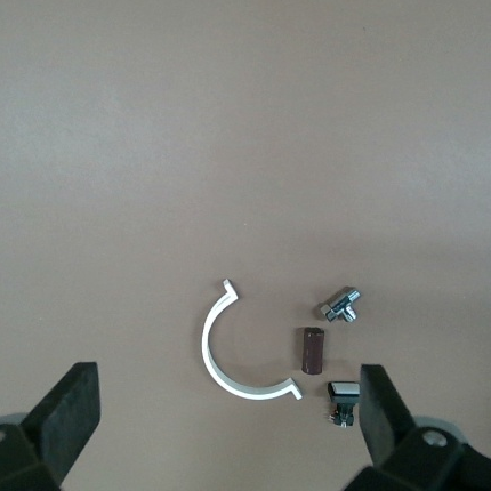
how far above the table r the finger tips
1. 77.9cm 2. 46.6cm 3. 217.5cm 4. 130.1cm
2
